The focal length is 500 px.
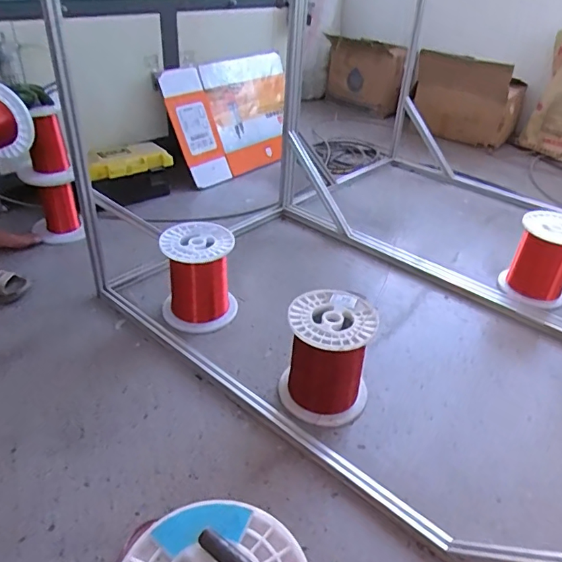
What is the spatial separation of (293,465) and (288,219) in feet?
3.356

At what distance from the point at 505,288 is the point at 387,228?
46.6 cm

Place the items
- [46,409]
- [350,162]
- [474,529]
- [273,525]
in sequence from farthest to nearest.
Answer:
[350,162]
[46,409]
[474,529]
[273,525]

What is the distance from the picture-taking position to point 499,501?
99.6 centimetres

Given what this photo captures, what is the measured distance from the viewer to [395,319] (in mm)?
1457

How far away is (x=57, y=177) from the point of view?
64.67 inches

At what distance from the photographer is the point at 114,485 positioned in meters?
0.981

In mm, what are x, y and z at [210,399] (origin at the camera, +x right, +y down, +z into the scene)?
(-165, 279, 1166)

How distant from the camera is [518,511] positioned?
975 mm

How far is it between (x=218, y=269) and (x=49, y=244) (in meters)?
0.704

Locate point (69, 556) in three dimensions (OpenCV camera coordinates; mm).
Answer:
(-368, 480, 866)

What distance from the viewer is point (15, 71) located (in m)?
1.617

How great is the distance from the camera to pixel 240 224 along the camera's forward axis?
180.7 centimetres

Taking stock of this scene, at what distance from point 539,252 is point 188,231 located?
1061 millimetres

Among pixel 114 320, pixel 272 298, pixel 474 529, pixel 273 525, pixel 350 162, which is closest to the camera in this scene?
pixel 273 525

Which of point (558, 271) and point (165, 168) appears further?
point (165, 168)

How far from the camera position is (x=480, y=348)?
1372 mm

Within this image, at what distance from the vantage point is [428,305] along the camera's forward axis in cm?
151.7

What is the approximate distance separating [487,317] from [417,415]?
19.51 inches

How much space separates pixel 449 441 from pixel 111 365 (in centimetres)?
82.9

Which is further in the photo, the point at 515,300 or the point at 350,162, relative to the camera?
the point at 350,162

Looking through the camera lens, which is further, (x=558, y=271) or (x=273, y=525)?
(x=558, y=271)

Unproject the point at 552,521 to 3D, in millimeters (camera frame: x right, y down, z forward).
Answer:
(522, 464, 957)
